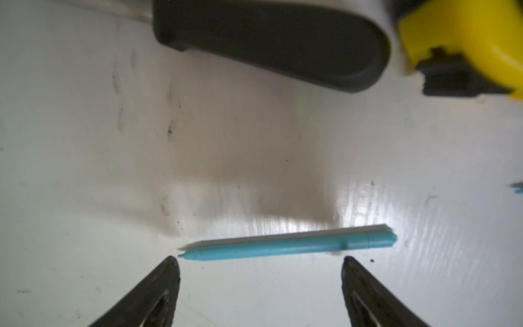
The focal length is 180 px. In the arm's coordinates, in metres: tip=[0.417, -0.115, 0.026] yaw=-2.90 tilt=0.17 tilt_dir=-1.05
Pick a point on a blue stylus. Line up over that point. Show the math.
Blue stylus: at (302, 242)
Spot straight below the gripper: (261, 251)
Offset right in the picture: about 0.023 m
Offset up in the picture: about 0.008 m
Picture right, in the arm's axes = (cos(yaw), sin(yaw)) = (cos(-2.90), sin(-2.90)) = (-0.971, -0.239)
Picture up, in the arm's axes = (-sin(yaw), cos(yaw)) = (0.239, -0.971)
Move = offset right * picture right + offset up * picture up = 0.023 * (-0.971, -0.239) + 0.008 * (0.239, -0.971) = (-0.020, -0.013) m
New position = tip + move = (0.417, -0.115) + (-0.020, -0.013) = (0.397, -0.128) m
Length of the move = sqrt((-0.020)^2 + (-0.013)^2) = 0.024 m
Lined up already (within 0.02 m)? 0.024 >= 0.02, so no
